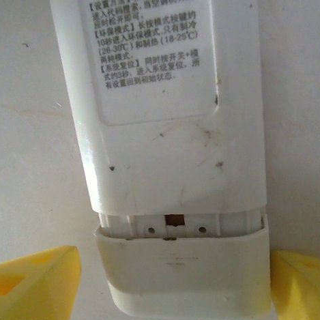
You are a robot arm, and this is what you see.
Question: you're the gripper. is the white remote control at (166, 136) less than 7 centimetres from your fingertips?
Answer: Yes.

